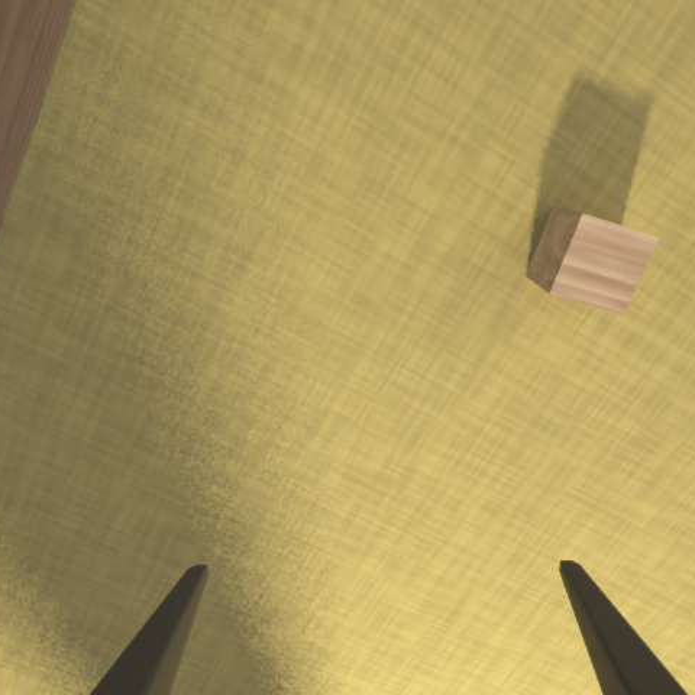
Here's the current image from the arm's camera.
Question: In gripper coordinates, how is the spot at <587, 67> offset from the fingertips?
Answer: right: 92mm / up: 119mm / forward: 174mm

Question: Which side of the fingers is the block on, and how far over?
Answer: right: 90mm

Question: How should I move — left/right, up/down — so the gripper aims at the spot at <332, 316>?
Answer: left: 24mm / up: 5mm

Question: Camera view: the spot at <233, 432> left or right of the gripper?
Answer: left

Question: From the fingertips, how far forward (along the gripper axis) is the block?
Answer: ~134mm

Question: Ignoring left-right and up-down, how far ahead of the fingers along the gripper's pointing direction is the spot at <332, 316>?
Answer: ~165mm

